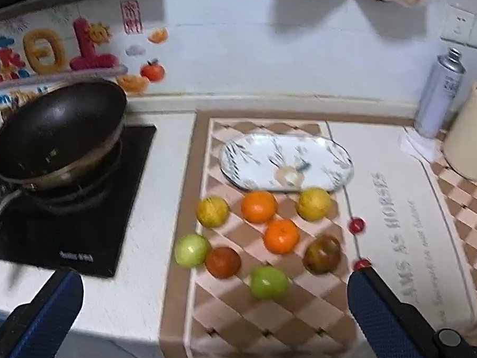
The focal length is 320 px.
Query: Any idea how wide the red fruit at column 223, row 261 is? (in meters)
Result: I'd estimate 0.058 m.
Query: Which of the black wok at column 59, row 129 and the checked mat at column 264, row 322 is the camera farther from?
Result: The black wok, it's more distant.
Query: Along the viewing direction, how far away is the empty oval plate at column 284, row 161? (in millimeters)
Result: It's about 667 mm away.
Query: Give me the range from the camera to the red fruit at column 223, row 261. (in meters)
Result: Approximately 0.484 m.
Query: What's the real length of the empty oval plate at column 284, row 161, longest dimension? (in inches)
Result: It comes to about 11.1 in.
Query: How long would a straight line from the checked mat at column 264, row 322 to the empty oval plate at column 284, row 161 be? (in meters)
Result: Estimated: 0.341 m.
